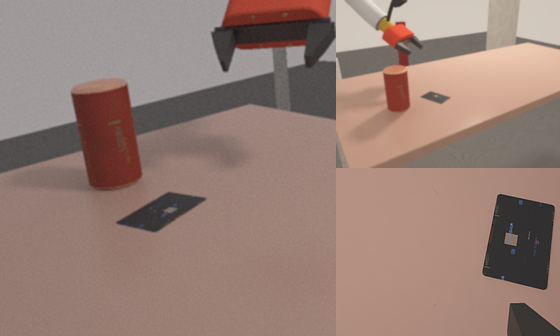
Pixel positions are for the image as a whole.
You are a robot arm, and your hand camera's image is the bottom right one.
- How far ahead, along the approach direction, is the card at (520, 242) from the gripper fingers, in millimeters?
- around 154 mm
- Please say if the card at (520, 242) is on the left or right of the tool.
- right
